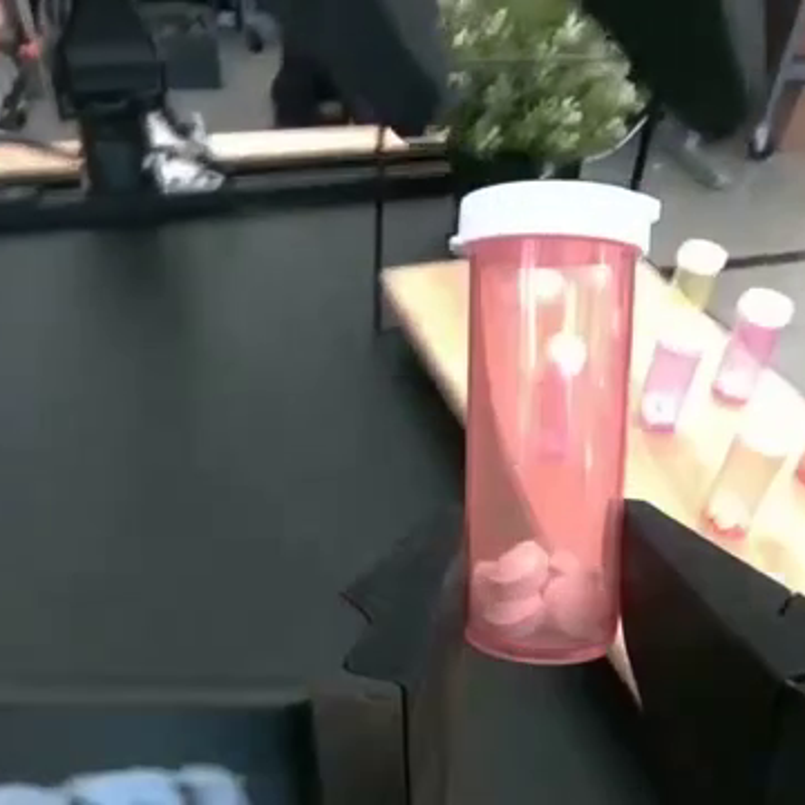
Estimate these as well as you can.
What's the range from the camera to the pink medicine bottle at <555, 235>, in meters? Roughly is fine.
The camera is 0.10 meters from the pink medicine bottle at <555, 235>.
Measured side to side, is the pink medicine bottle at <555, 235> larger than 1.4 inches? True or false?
false
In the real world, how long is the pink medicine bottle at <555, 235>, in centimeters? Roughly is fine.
Roughly 6 centimeters.
